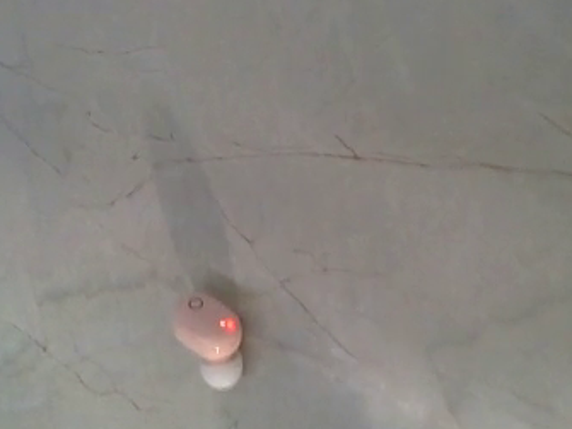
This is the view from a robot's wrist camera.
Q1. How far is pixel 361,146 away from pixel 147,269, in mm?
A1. 83 mm

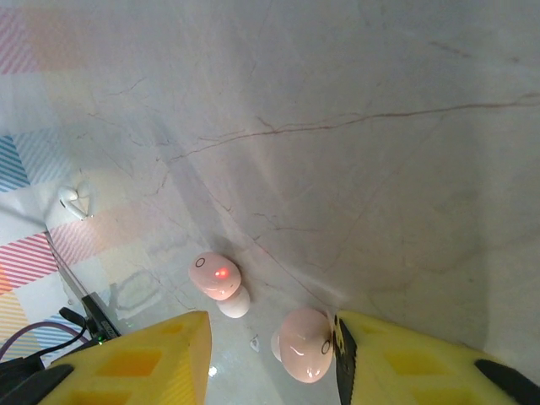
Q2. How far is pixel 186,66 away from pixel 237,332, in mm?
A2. 110 mm

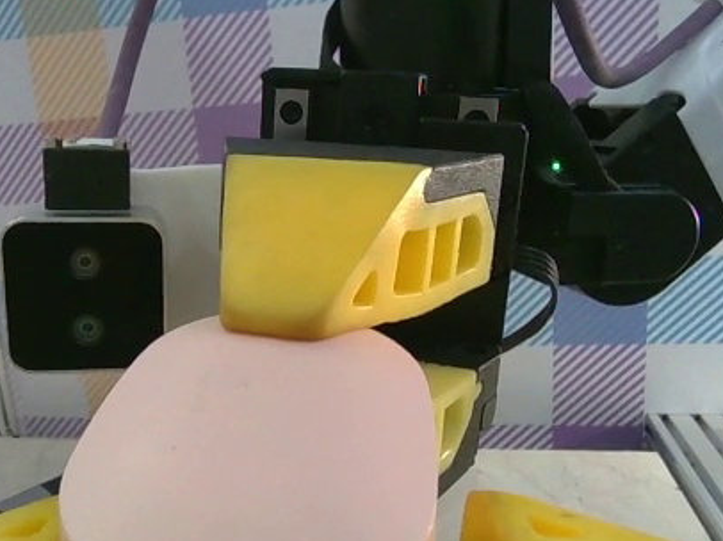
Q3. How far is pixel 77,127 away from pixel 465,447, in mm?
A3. 684 mm

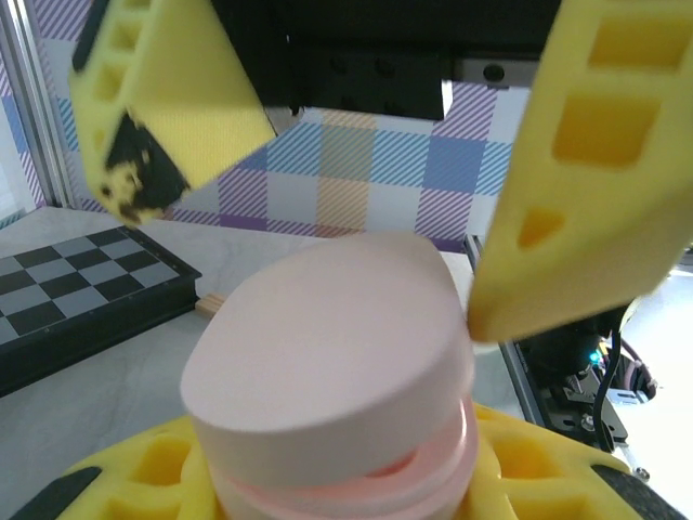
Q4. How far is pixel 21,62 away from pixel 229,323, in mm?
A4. 806 mm

